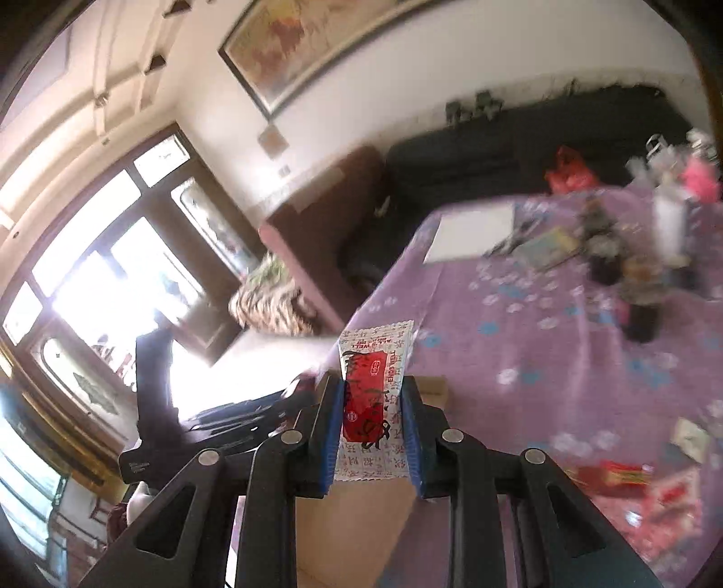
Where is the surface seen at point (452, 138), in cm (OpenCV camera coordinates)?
(46.0, -93.1, 125.6)

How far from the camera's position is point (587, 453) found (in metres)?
0.18

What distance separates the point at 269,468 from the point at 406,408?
0.06 m

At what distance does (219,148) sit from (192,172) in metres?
0.49

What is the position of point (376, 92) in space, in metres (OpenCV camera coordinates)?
(0.056, -1.372, 1.372)

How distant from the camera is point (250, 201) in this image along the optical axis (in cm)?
280.4

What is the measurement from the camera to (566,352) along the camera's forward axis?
0.895 feet

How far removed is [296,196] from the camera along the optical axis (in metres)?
1.31

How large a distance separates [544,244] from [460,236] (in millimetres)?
198

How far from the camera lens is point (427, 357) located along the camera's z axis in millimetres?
391

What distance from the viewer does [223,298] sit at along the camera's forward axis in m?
2.87

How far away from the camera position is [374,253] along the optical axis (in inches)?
57.66

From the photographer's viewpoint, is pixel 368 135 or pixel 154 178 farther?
pixel 154 178

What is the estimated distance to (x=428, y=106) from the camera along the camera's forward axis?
1.30 m

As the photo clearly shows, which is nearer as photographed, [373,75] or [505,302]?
[505,302]

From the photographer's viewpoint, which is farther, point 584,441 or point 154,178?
point 154,178

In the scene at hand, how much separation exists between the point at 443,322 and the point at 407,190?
123.5 centimetres

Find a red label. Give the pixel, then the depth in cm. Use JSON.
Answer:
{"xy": [371, 398], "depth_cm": 11.4}
